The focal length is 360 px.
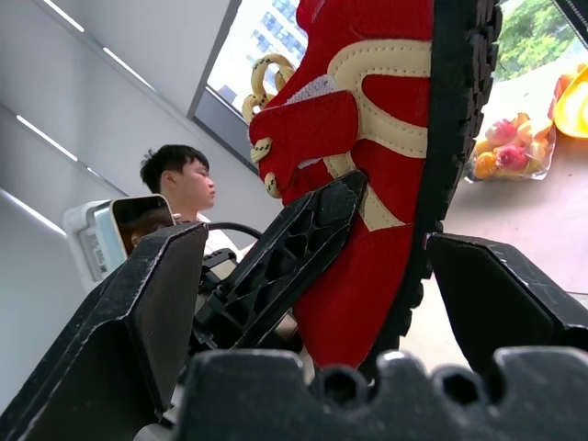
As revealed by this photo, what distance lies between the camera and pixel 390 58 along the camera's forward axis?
106mm

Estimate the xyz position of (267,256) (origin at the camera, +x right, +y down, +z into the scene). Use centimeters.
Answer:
(-0.8, 1.4, 13.9)

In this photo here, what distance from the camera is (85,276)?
0.482ft

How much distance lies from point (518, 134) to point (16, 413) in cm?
52.2

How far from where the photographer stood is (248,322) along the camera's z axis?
0.131 metres

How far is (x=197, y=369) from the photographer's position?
1.85 inches

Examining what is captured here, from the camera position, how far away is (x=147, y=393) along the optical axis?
0.066 m

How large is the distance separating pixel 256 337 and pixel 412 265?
0.195ft

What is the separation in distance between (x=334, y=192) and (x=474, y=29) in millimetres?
63

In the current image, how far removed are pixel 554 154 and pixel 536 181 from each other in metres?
0.042

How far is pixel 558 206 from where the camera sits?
15.31 inches

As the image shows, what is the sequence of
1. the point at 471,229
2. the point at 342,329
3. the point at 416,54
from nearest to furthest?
the point at 416,54, the point at 342,329, the point at 471,229

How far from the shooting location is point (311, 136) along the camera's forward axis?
13.2 centimetres

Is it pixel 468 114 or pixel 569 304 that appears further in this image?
pixel 468 114

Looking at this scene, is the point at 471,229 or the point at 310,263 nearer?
the point at 310,263

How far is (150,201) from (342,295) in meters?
0.100

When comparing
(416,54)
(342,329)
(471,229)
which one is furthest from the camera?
(471,229)

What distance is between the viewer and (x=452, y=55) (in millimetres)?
98

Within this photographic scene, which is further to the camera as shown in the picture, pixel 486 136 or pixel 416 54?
pixel 486 136

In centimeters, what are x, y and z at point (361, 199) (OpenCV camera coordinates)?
(2.5, -0.7, 12.6)

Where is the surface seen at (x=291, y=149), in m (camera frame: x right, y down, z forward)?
(0.001, -0.026, 0.138)

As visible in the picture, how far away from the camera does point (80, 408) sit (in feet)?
0.175
